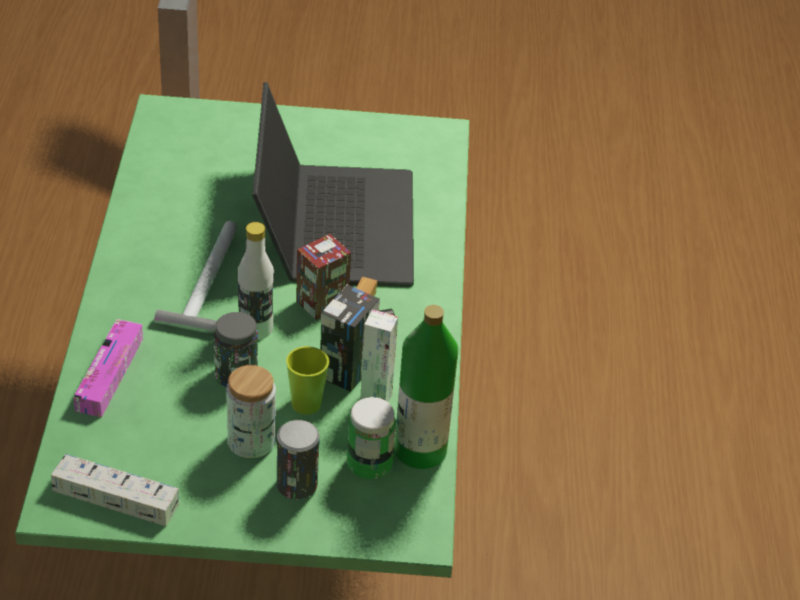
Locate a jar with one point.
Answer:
(371, 438)

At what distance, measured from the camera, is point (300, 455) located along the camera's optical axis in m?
2.598

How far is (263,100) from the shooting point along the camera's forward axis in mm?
3108

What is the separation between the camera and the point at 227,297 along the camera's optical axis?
3010 mm

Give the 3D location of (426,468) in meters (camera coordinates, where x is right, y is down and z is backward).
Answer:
(0.043, 0.274, -2.738)

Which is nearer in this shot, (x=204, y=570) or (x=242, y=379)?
(x=242, y=379)

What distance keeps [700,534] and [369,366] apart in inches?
49.27

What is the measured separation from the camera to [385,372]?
276.8 centimetres

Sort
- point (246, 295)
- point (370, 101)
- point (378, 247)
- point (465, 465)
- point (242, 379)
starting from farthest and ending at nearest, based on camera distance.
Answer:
point (370, 101) > point (465, 465) > point (378, 247) > point (246, 295) > point (242, 379)

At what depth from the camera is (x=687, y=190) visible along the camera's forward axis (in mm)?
4610

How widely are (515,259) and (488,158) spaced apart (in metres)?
0.423

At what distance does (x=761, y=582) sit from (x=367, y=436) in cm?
134.7

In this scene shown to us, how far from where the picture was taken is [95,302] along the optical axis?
2.981 metres

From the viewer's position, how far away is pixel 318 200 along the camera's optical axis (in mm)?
3206

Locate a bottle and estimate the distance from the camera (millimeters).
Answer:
(256, 281), 2841 millimeters

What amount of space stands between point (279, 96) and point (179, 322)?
199.4 centimetres

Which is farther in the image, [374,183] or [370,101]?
[370,101]

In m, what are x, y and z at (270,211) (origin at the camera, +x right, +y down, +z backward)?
(-0.229, -0.157, -2.977)

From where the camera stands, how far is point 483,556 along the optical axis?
3.635 meters
